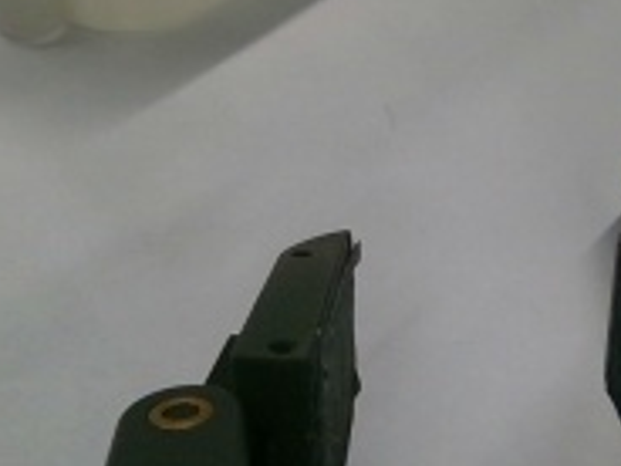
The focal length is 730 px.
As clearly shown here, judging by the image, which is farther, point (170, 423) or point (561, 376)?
point (561, 376)

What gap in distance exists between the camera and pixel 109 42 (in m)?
0.17

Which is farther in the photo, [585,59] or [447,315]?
[585,59]

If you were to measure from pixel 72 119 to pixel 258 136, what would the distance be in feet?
0.12

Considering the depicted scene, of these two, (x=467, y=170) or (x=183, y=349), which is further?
(x=467, y=170)

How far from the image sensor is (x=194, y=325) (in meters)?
0.14

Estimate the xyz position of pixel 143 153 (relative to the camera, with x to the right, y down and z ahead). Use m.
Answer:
(-0.034, -0.016, 0.159)

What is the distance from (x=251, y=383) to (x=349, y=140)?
0.10 metres

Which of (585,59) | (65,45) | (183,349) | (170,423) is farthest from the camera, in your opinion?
(585,59)

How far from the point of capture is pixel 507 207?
169mm

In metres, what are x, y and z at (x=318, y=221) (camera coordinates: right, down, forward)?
(0.002, -0.002, 0.159)

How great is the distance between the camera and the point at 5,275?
0.470ft

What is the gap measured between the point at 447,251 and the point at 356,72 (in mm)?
50

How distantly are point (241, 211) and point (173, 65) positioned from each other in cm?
3.8

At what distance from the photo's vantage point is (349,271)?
104 mm

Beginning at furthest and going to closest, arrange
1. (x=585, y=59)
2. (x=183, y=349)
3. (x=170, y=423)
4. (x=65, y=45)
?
(x=585, y=59) > (x=65, y=45) > (x=183, y=349) > (x=170, y=423)

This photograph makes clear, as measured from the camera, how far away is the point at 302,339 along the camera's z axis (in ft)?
0.26

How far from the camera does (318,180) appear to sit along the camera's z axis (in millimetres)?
163

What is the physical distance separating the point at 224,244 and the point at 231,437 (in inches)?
3.35

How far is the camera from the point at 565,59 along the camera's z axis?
193 mm

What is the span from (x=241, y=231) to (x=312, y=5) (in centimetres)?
6.5

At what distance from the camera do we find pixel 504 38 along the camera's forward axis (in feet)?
0.63

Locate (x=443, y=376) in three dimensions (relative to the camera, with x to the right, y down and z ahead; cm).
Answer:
(2.8, 3.0, 14.8)
